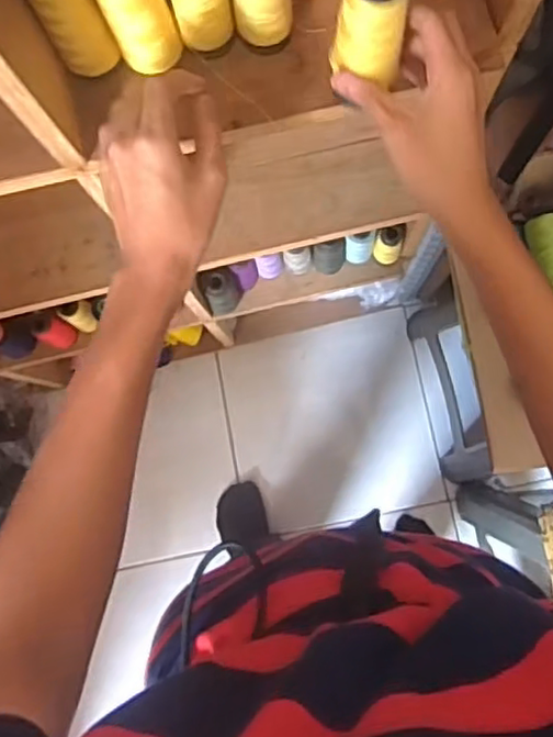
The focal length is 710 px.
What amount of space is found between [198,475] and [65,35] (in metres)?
1.084

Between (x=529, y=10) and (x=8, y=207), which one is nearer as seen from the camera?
(x=529, y=10)

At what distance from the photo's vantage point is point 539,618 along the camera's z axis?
39.0 centimetres

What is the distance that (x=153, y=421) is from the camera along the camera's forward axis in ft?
4.773

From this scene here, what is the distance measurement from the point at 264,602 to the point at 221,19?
396 millimetres

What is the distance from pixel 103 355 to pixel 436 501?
3.644 ft

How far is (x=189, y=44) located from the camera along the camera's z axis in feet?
1.643

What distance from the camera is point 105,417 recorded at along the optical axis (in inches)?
16.41

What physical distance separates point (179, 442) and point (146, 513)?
0.484 feet

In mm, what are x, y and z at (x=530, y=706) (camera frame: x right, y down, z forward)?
(108, 141, 315)

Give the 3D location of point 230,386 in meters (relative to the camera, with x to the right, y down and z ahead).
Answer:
(-0.091, 0.030, 1.482)

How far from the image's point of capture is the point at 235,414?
1480 millimetres

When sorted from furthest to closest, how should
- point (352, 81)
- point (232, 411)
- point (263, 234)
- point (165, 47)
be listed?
point (232, 411) > point (263, 234) > point (165, 47) > point (352, 81)

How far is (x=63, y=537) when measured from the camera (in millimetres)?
395

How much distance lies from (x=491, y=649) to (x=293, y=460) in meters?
1.090

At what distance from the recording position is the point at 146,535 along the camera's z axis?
1.427 m

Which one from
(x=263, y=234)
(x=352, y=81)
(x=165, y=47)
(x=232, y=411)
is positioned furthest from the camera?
(x=232, y=411)

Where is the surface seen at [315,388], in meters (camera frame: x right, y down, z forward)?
(0.083, 0.035, 1.488)

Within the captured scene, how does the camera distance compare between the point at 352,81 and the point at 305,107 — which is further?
the point at 305,107

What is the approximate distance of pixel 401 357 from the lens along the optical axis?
4.839 ft

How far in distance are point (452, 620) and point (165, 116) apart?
0.332 m

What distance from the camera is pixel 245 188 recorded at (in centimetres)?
84.9

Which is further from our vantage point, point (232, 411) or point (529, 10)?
point (232, 411)
